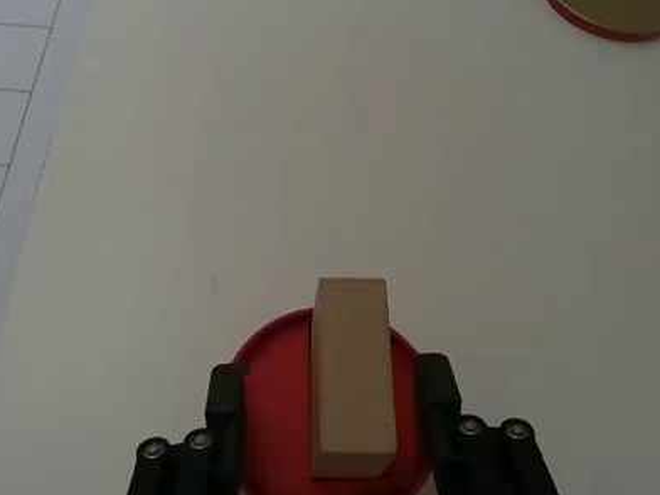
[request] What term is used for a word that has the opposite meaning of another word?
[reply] Such a word is called an antonym.
[request] If I'm looking through this camera, how far away is the flat red disc located at (265, 433) in centimetres? Number only.
[reply] 18.2
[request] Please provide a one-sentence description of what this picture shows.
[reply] A black two-fingered gripper is positioned around a tan wooden block and a round red object on a pale surface, with part of a gold disc with a red rim at the upper right and a sheet marked with thin lines at the upper left.
[request] Does the small tan wooden block stamp located at (352, 376) fall at a range of less than 9.1 cm from the camera? True or false?
[reply] False
[request] Is the surface at (539, 243) or the surface at (233, 9) the nearer one?
[reply] surface at (539, 243)
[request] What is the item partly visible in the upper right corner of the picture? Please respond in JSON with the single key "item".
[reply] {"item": "round gold-coloured disc with a red rim"}
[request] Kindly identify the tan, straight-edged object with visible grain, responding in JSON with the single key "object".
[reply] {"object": "wooden block"}
[request] quick q: the surface at (219, 453) under 36 cm from the cam? True or false?
[reply] True
